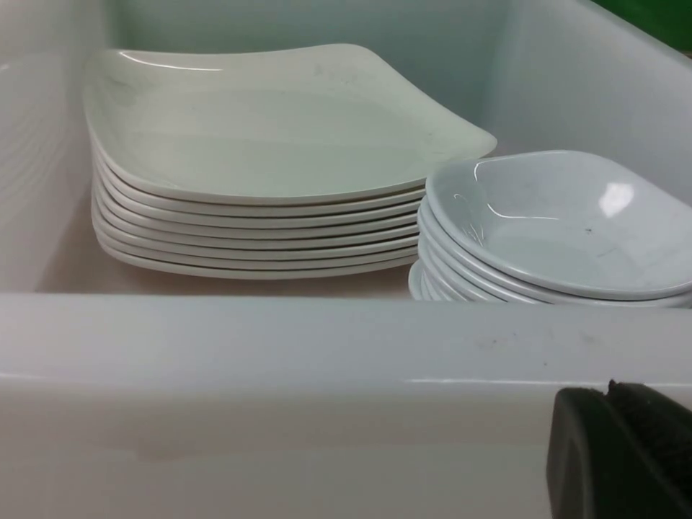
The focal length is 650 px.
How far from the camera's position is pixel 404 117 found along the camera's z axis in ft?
1.60

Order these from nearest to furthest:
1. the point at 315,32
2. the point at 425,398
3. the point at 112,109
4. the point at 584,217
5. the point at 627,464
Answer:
the point at 627,464 → the point at 425,398 → the point at 584,217 → the point at 112,109 → the point at 315,32

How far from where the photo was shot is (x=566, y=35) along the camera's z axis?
48.1 centimetres

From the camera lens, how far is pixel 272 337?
0.14 m

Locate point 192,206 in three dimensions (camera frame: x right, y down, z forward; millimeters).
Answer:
(-79, -27, 338)

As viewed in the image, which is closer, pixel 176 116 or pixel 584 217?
pixel 584 217

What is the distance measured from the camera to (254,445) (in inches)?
5.37

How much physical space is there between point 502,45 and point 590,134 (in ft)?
0.59

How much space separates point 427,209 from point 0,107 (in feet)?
0.77

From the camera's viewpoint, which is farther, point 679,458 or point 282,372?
point 282,372

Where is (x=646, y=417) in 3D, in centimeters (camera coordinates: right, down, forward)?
(4.7, 2.5, 10.1)

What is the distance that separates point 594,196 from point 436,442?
0.792 ft

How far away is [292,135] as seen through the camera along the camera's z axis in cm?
46.3

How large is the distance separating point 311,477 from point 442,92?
1.715ft

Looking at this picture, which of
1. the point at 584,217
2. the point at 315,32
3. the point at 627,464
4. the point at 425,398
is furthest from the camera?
the point at 315,32

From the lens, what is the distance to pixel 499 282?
0.881 ft

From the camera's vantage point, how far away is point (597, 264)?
12.14 inches

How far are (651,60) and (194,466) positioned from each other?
0.36 meters

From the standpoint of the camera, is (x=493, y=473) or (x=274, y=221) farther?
(x=274, y=221)

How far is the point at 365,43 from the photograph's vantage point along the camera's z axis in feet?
1.92

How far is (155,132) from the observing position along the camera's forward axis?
0.44 metres

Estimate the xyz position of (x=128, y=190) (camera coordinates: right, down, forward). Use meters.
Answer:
(-0.113, -0.036, 0.343)

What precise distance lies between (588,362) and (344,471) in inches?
2.28
